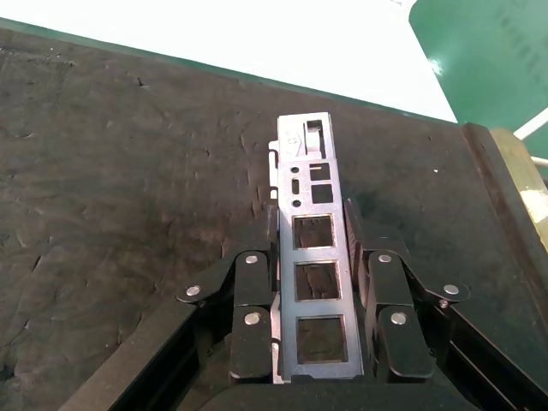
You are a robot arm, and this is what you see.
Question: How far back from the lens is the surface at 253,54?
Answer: Around 413 millimeters

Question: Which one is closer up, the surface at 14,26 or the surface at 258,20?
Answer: The surface at 14,26

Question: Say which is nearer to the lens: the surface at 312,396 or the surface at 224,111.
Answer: The surface at 312,396

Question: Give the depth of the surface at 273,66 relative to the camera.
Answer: Around 421 millimeters

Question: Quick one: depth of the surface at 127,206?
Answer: Around 175 millimeters

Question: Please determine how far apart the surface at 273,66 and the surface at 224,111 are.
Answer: Around 225 millimeters

